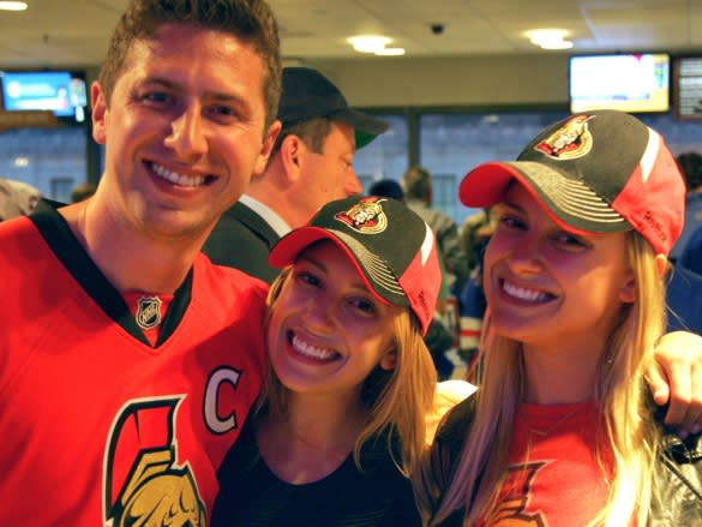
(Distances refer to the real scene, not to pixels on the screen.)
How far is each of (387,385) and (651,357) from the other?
53cm

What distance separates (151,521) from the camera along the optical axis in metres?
1.71

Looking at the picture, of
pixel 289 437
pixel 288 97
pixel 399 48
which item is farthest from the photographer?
pixel 399 48

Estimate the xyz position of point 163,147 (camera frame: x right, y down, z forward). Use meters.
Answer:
(-0.30, -0.18, 1.75)

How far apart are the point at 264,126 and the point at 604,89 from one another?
7448 mm

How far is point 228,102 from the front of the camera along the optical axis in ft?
5.91

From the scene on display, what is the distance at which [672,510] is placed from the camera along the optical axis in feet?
5.22

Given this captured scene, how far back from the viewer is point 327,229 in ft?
6.49

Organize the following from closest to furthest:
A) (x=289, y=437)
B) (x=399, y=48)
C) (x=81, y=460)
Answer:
1. (x=81, y=460)
2. (x=289, y=437)
3. (x=399, y=48)

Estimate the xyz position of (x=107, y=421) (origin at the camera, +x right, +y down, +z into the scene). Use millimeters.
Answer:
(-367, 239, 1668)

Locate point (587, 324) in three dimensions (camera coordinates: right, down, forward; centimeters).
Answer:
(36, 9, 170)

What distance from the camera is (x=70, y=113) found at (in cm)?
947

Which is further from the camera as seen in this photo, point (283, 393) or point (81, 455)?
point (283, 393)

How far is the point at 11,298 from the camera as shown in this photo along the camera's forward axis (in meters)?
1.62

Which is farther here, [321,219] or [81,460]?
[321,219]

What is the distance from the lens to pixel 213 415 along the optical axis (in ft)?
6.16

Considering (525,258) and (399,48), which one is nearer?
(525,258)

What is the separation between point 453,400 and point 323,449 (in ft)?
1.13

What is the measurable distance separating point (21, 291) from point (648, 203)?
95 centimetres

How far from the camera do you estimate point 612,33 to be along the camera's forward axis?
26.7 feet

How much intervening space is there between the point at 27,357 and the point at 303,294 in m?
0.55

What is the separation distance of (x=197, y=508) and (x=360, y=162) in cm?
881

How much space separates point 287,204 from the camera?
297 cm
